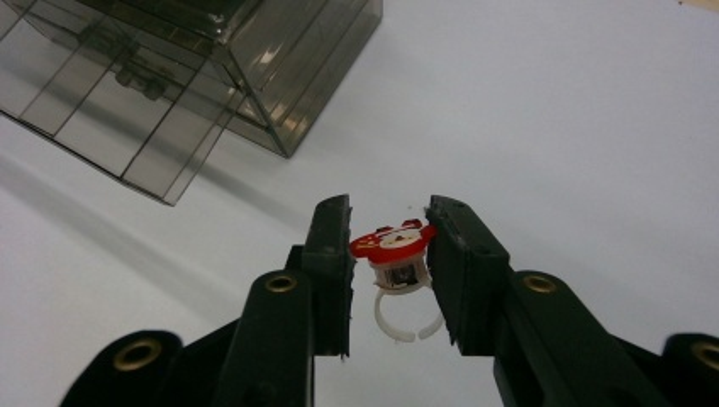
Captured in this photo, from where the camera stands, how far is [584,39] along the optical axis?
252 millimetres

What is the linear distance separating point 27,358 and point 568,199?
13.03 inches

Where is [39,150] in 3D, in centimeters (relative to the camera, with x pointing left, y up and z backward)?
(22.9, 3.8, -26.3)

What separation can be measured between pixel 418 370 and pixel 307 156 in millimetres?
144

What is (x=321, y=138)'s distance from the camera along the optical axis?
246 millimetres

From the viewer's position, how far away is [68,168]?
255 millimetres

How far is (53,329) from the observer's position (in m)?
0.218

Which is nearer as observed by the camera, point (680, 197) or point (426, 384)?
point (426, 384)

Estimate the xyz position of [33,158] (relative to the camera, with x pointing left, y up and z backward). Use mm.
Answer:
(232, 32, -260)

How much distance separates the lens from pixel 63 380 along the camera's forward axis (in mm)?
208

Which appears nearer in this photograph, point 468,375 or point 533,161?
point 468,375

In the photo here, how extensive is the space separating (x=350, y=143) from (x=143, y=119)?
0.152m

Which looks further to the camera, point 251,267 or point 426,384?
point 251,267

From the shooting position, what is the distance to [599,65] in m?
0.245

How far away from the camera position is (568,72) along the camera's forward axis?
24.5 cm

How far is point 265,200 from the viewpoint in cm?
23.4

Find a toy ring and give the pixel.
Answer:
(390, 255)

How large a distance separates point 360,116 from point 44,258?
223 millimetres
